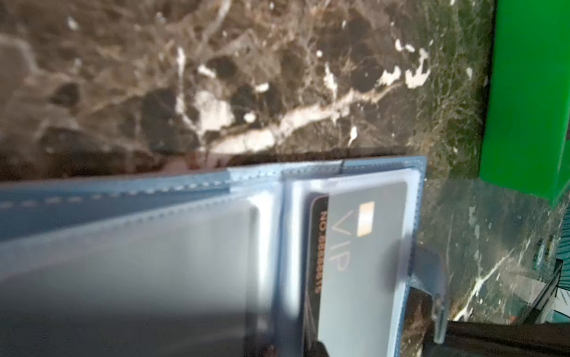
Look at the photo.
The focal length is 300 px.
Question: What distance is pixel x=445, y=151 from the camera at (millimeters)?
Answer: Approx. 160 mm.

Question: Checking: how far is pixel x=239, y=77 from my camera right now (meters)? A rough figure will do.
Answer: Approx. 0.08 m.

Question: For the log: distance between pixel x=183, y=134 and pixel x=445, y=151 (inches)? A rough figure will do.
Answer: Approx. 6 in.

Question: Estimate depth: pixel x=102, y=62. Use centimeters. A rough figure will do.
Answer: Approx. 6 cm.

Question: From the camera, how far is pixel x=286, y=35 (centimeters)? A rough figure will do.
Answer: Approx. 8 cm.

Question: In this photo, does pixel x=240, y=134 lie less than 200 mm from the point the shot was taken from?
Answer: Yes.

